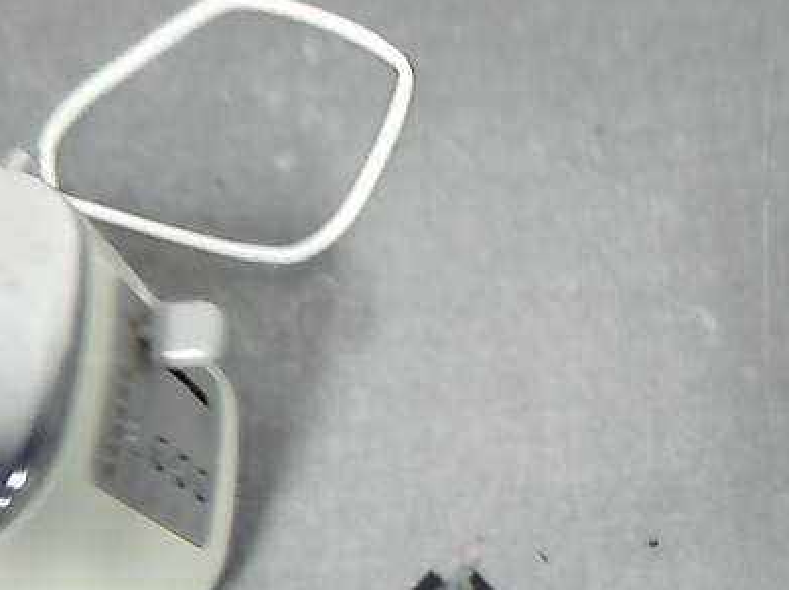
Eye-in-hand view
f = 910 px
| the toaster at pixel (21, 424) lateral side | left |
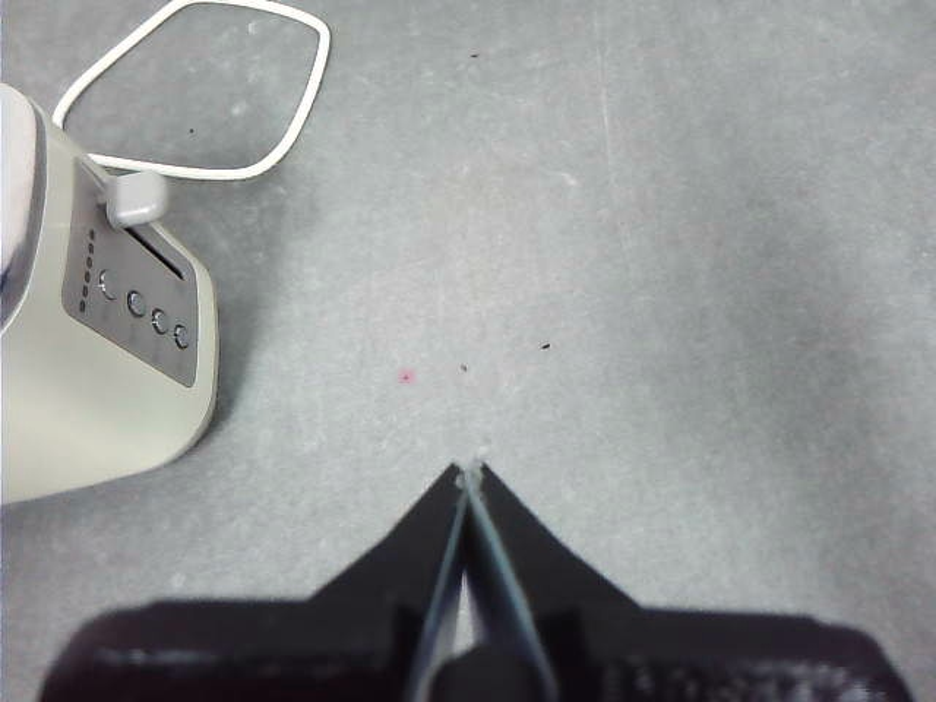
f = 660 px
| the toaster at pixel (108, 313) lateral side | left |
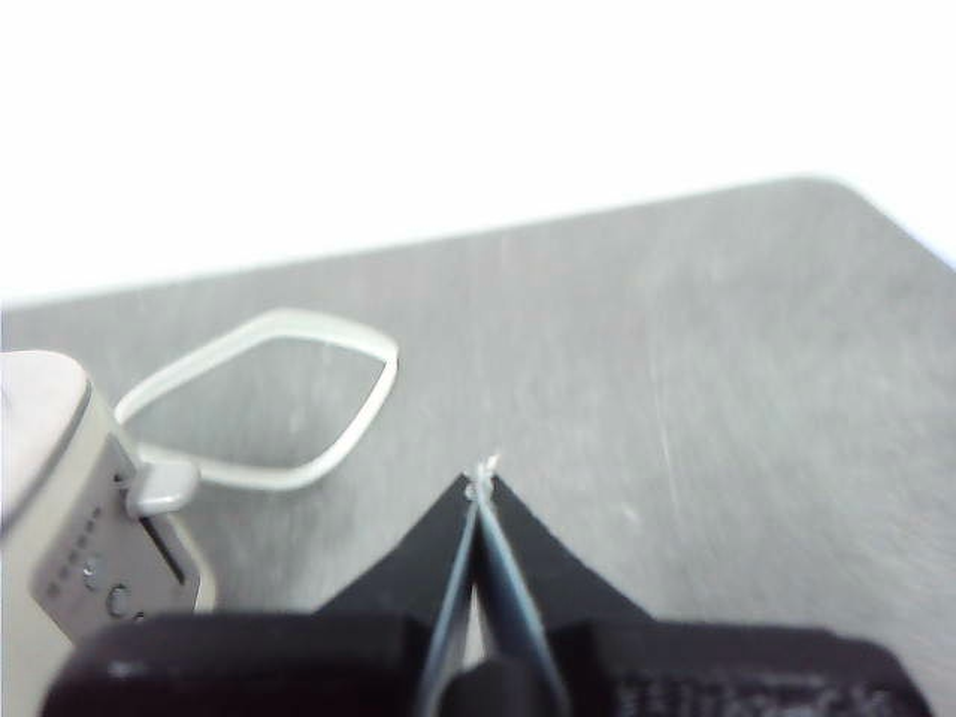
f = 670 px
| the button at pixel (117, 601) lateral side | left |
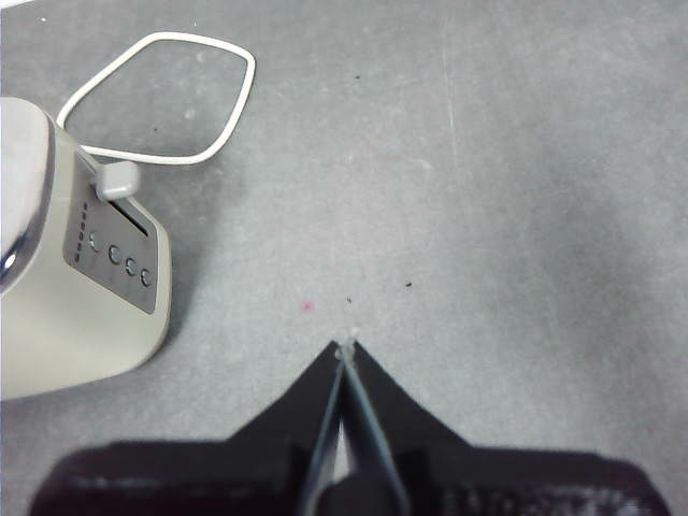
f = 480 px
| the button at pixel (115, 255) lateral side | left |
